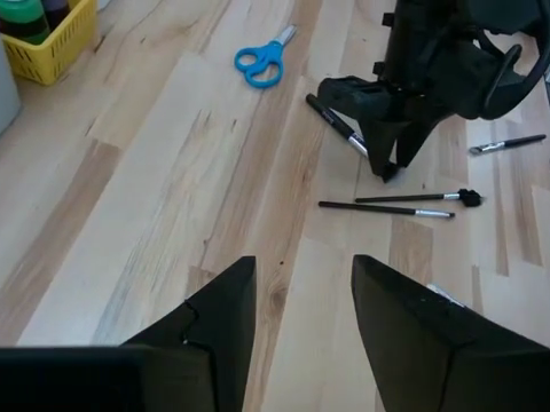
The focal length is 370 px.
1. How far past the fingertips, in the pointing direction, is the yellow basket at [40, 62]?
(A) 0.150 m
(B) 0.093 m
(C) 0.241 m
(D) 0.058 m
C
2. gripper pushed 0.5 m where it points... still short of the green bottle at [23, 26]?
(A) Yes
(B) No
B
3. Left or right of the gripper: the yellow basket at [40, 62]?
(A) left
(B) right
A
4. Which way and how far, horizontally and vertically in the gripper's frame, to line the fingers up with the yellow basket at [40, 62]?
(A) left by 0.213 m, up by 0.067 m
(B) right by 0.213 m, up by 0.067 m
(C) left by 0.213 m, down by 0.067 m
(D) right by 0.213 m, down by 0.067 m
A
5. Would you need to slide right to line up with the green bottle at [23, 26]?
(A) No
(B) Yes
A
